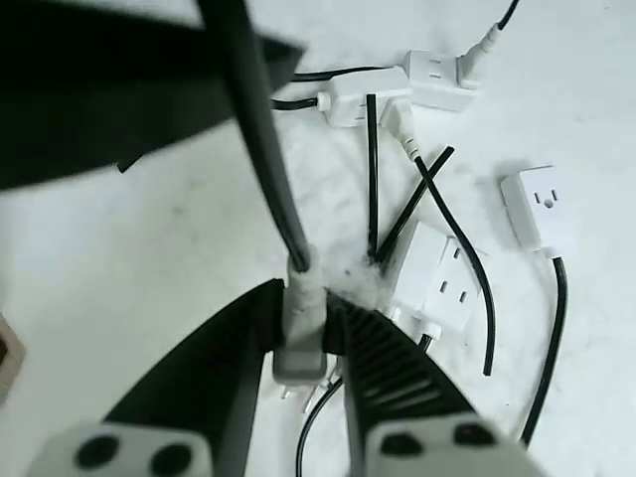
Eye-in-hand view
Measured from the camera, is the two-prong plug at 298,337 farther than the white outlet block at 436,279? No.
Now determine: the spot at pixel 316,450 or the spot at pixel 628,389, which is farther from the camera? The spot at pixel 628,389.
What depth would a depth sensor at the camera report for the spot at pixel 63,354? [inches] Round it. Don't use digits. Nine inches.
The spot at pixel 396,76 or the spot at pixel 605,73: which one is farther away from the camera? The spot at pixel 605,73.
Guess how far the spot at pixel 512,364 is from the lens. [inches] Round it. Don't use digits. Ten inches.
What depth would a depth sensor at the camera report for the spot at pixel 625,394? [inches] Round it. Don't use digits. Ten inches.
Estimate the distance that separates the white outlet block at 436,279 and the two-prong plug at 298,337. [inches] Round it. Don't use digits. Six inches.
